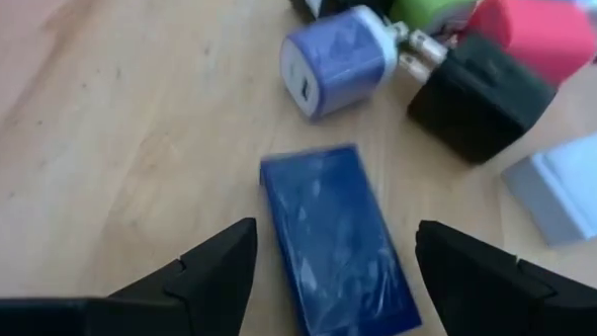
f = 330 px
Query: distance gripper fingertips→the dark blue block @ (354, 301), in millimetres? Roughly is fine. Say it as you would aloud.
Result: twenty-four millimetres
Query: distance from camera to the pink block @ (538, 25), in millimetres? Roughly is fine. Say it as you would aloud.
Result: one hundred thirty millimetres
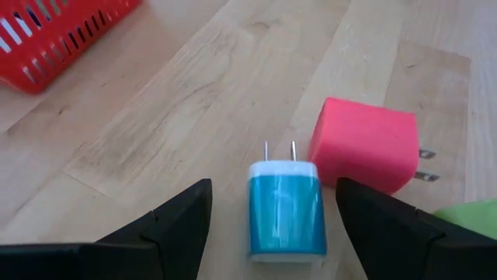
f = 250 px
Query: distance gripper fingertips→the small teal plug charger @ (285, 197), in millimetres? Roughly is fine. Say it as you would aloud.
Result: eighteen millimetres
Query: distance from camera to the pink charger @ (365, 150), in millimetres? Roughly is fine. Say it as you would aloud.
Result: one hundred one millimetres
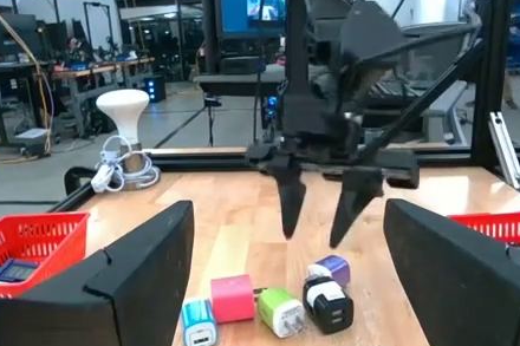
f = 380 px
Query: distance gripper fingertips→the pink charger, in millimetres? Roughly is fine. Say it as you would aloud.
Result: two hundred eighty-six millimetres
